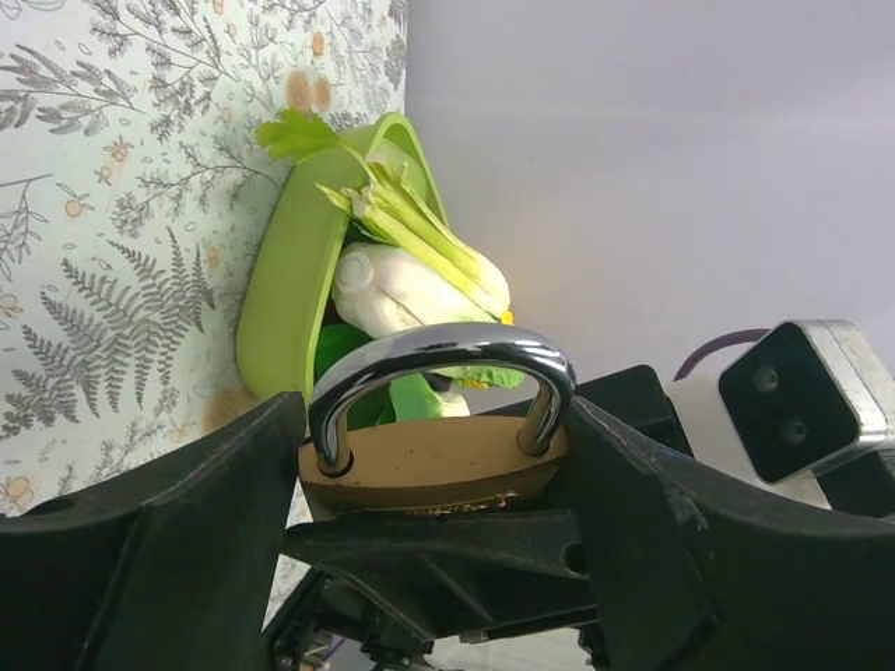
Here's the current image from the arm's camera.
<question>Quick one: lateral offset from the jaws to the silver shackle at (x=441, y=347) (millimetres)?</question>
<answer>Probably 2 mm right.</answer>
